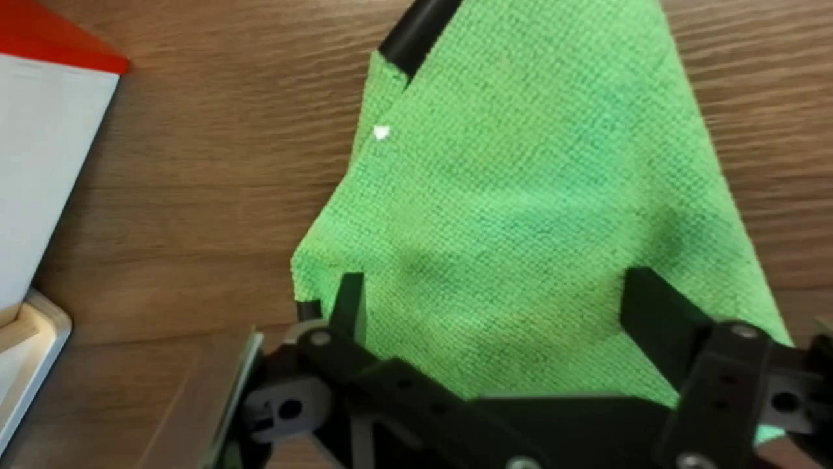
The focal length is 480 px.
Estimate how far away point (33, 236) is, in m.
0.180
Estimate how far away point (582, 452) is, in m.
0.082
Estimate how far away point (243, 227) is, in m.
0.185
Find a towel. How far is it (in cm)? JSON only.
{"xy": [533, 181], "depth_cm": 15.1}
